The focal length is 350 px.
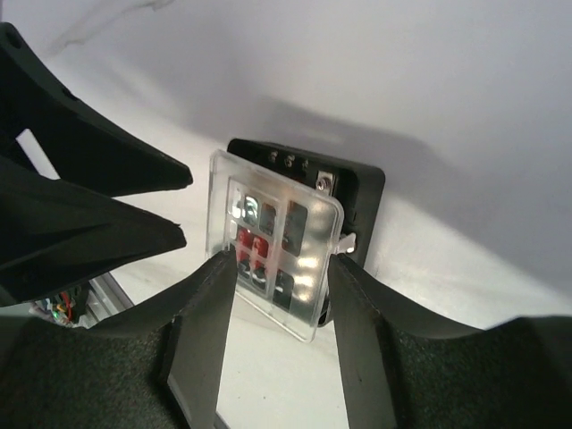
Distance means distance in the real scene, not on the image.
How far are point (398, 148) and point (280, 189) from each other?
0.212 feet

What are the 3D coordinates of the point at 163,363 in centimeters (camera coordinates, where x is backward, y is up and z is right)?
(-6.3, -2.6, -2.3)

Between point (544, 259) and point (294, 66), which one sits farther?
point (294, 66)

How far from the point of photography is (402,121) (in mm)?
178

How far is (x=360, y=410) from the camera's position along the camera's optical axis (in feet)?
0.299

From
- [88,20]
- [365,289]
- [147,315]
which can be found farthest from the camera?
[88,20]

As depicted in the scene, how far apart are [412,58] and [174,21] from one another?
198 mm

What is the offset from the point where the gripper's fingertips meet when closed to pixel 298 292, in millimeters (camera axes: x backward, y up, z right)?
(-30, -21, 11)

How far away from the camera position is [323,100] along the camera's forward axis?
203 millimetres

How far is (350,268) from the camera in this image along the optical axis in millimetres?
119

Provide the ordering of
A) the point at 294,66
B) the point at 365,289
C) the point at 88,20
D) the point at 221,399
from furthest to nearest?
the point at 88,20, the point at 221,399, the point at 294,66, the point at 365,289

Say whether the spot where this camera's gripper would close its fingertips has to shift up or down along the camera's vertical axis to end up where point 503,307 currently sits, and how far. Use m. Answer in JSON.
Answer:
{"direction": "down", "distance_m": 0.024}

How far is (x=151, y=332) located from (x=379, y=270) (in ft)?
0.497

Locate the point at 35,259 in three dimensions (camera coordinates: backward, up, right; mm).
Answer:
(-163, -20, -119)

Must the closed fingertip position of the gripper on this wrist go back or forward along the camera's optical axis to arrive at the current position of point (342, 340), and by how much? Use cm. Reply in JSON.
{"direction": "back", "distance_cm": 3.3}

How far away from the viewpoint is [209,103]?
0.853 feet

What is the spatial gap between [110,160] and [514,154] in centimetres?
20.9

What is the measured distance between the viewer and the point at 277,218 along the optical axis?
0.178 m

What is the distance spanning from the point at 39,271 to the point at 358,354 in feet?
0.508

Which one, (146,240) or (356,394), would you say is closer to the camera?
(356,394)

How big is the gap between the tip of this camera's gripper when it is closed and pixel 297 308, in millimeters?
45

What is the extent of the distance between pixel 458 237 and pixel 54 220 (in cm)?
18.6

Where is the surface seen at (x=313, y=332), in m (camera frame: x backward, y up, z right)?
(-0.180, -0.059, 0.013)

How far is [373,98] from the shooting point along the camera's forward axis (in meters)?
0.185

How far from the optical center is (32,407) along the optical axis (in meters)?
0.036

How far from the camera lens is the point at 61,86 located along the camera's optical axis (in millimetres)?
192

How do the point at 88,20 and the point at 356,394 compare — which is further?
the point at 88,20
